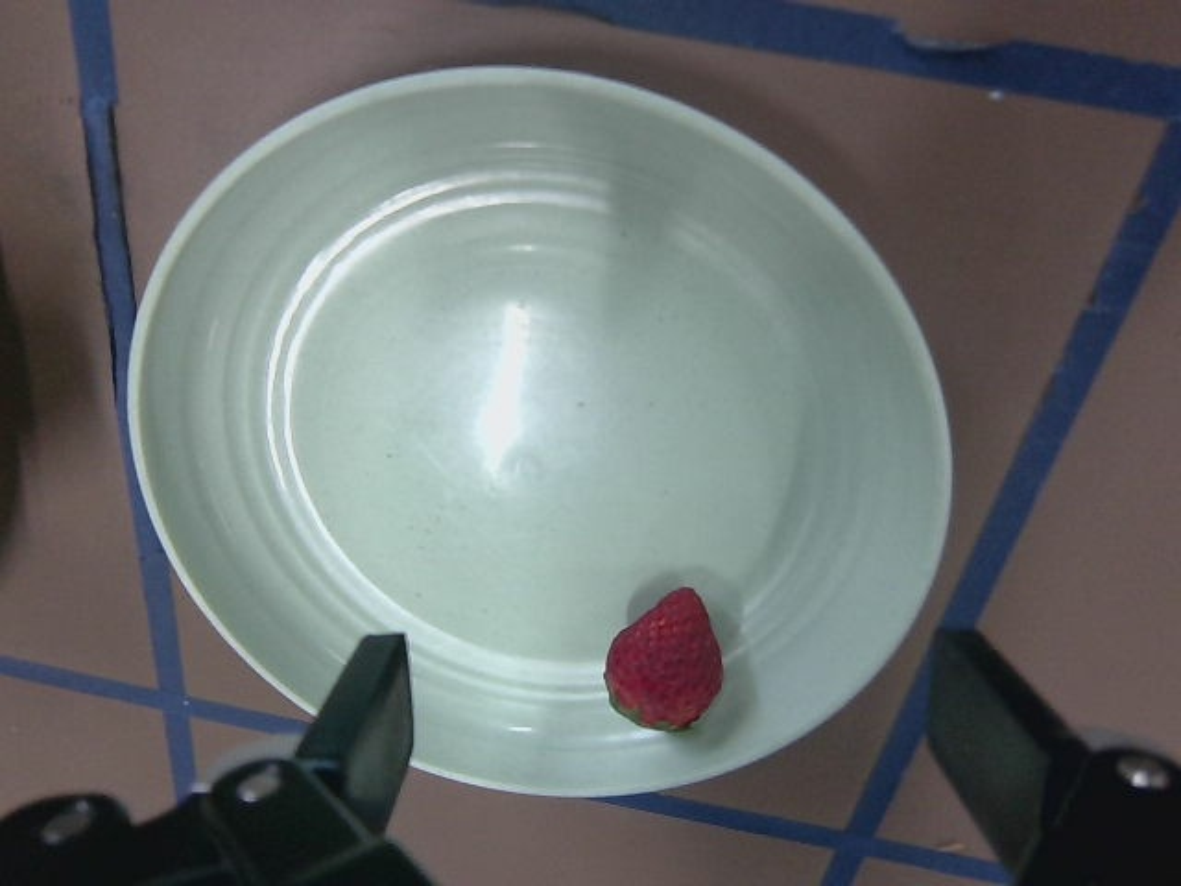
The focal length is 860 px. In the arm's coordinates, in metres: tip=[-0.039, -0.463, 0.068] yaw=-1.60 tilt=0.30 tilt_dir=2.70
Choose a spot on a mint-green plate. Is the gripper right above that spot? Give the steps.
Mint-green plate: at (510, 355)
Going straight down, the gripper lands at: (687, 470)
Error right in the picture ~ -0.044 m
Error up in the picture ~ 0.030 m
Picture right, in the arm's axes = (cos(yaw), sin(yaw)) = (cos(-1.60), sin(-1.60)) = (-0.029, -1.000)
Picture up, in the arm's axes = (-sin(yaw), cos(yaw)) = (1.000, -0.029)
Move = error right * picture right + error up * picture up = -0.044 * (-0.029, -1.000) + 0.030 * (1.000, -0.029) = (0.031, 0.043) m
New position = tip + move = (-0.039, -0.463) + (0.031, 0.043) = (-0.008, -0.420) m
Length of the move = sqrt(0.031**2 + 0.043**2) = 0.053 m
Lined up (within 0.02 m)? 0.053 >= 0.02, so no
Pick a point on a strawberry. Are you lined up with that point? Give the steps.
Strawberry: at (661, 674)
Going straight down, the gripper lands at: (687, 470)
Error right in the picture ~ -0.005 m
Error up in the picture ~ -0.049 m
Picture right, in the arm's axes = (cos(yaw), sin(yaw)) = (cos(-1.60), sin(-1.60)) = (-0.029, -1.000)
Picture up, in the arm's axes = (-sin(yaw), cos(yaw)) = (1.000, -0.029)
Move = error right * picture right + error up * picture up = -0.005 * (-0.029, -1.000) + (-0.049) * (1.000, -0.029) = (-0.049, 0.006) m
New position = tip + move = (-0.039, -0.463) + (-0.049, 0.006) = (-0.088, -0.457) m
Length of the move = sqrt((-0.049)**2 + 0.006**2) = 0.049 m
Lined up (within 0.02 m)? 0.049 >= 0.02, so no
